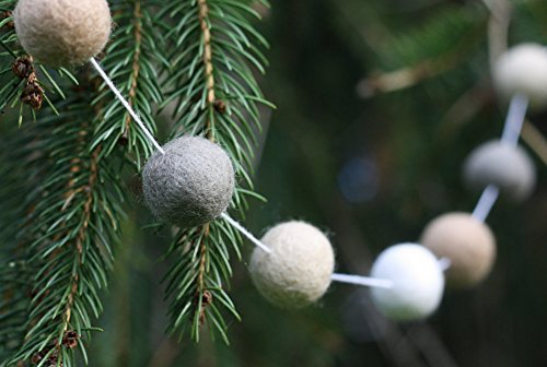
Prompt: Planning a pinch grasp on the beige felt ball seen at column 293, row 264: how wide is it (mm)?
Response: around 24 millimetres

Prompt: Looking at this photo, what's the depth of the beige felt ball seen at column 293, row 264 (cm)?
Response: around 29.5 centimetres

